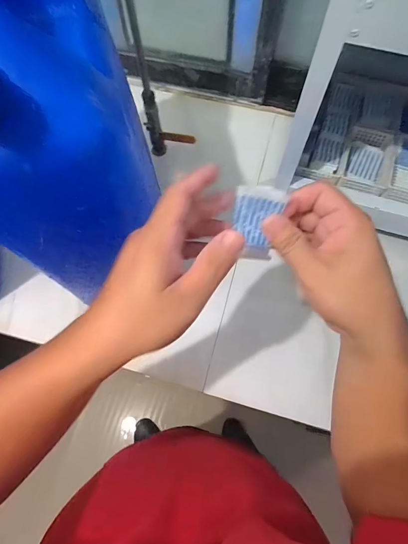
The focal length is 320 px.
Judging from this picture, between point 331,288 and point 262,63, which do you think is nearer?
point 331,288

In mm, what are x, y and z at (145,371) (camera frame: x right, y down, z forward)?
(-93, 160, 518)

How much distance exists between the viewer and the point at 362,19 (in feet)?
1.01

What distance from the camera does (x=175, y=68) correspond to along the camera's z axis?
690mm

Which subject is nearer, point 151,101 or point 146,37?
point 151,101

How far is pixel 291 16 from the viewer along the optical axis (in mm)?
599

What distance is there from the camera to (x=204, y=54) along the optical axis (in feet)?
2.15

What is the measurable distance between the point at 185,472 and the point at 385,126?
636mm

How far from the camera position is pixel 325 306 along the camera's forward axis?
25.1 cm

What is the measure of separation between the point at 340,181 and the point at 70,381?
0.51m

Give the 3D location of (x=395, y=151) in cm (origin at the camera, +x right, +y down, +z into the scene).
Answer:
(33.1, -20.7, 55.8)

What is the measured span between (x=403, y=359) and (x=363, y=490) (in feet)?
0.43

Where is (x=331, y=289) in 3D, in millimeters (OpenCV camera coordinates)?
(98, 14, 248)

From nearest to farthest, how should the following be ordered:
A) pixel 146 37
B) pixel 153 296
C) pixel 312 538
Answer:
pixel 153 296
pixel 312 538
pixel 146 37

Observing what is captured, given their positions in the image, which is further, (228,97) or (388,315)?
(228,97)

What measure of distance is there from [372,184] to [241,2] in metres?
0.39

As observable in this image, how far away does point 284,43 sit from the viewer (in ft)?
2.09

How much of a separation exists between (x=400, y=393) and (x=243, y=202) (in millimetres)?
197

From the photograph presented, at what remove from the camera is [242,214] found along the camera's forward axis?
0.27 m

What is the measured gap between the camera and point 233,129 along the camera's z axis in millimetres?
692

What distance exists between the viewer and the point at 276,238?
26.5cm

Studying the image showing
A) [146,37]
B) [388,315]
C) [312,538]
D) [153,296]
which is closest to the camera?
[153,296]
